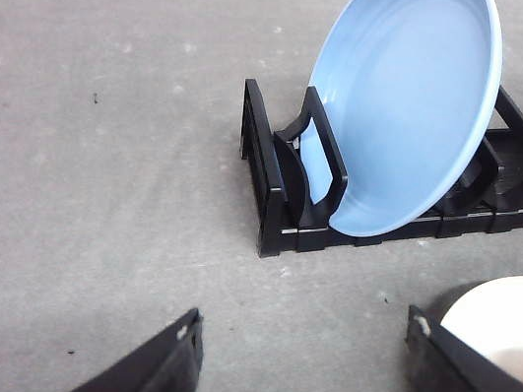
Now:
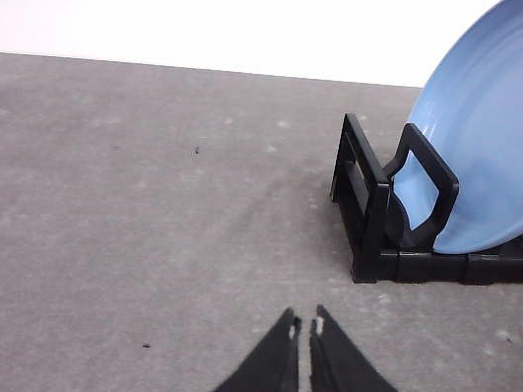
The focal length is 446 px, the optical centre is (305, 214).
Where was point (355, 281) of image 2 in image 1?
[260, 256]
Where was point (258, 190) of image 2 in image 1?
[166, 151]
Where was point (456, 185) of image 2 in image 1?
[345, 177]
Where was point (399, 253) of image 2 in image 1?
[298, 231]
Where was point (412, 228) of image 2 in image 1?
[312, 202]
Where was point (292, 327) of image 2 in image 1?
on the gripper
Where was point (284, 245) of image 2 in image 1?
[194, 221]
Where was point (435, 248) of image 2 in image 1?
[331, 224]
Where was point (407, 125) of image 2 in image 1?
[309, 89]
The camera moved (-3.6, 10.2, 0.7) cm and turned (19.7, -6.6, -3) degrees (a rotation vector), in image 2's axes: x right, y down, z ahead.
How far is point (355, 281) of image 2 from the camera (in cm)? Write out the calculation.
Match in image 1: (260, 256)
Lens distortion: small
With the camera's turn undone = (260, 256) rotated by (-19.7, 6.6, 3) degrees = (304, 421)
Shift in y = 421 − 281 = 140 px
Pixels from centre = 421 − 214 = 207 px
Depth = (focal length × move down − pixels from centre × move ahead) / shift = (446 × 10.2 − 207 × 0.7) / 140 = (4549.2 − 144.9) / 140 = 4404.3 / 140 = 31.5 cm
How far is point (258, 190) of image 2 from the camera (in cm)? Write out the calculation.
Match in image 1: (166, 151)
Lens distortion: small
With the camera's turn undone = (166, 151) rotated by (-19.7, 6.6, 3) degrees = (220, 300)
Shift in y = 300 − 190 = 110 px
Pixels from centre = 300 − 214 = 86 px
Depth = (focal length × move down − pixels from centre × move ahead) / shift = (446 × 10.2 − 86 × 0.7) / 110 = (4549.2 − 60.2) / 110 = 4489 / 110 = 40.8 cm
